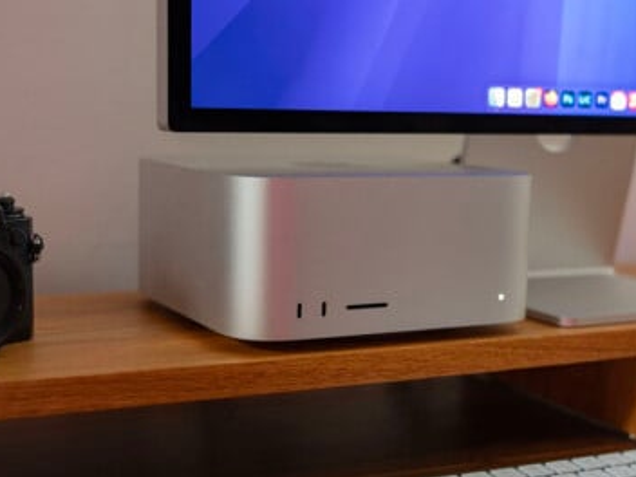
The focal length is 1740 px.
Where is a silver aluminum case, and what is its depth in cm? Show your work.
Pixel: (335, 246)
Edge pixels: (143, 243), (526, 253)
Size in pixels = √((526 - 143)² + (253 - 243)²) = 383 px
Real size ≈ 22.3 cm
Distance = focal length × real size / size in pixels = 1740 × 22.3 / 383 = 101.3 cm
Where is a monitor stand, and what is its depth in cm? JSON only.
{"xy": [582, 230], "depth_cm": 125.6}
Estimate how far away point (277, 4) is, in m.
1.02
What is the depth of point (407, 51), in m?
1.07
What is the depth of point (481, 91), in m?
1.10
